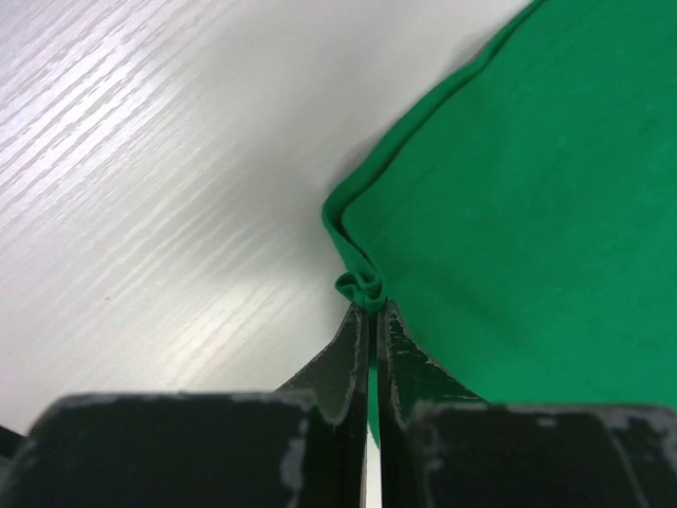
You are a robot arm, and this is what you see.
Input: I'd like the distance from the camera to the spot at pixel (611,285). (Unit: cm) Digits only.
Output: 20.6
Input: Of the spot at pixel (296,295) and the spot at pixel (282,61), which is a longer way from the camera?
Output: spot at pixel (296,295)
Input: Looking at this photo, is the spot at pixel (193,486) farther from the camera than the spot at pixel (622,229)? Return a boolean.
Output: false
Input: Quick one: how much further out is the spot at pixel (663,157) than the spot at pixel (39,68) (cm)? Digits only.
Output: 5.4
Input: How long would a straight line from the spot at pixel (282,61) to the spot at pixel (663,157) be (cm)? Digits only.
Output: 16.6
